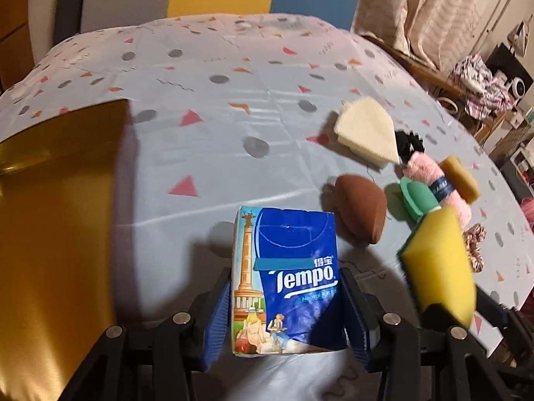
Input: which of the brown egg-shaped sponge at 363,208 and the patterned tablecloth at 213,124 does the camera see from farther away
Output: patterned tablecloth
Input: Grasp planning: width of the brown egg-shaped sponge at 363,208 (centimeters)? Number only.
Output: 5.1
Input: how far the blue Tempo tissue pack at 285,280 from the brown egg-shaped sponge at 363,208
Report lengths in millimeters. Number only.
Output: 127
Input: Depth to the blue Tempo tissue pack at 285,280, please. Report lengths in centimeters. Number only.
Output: 10.3
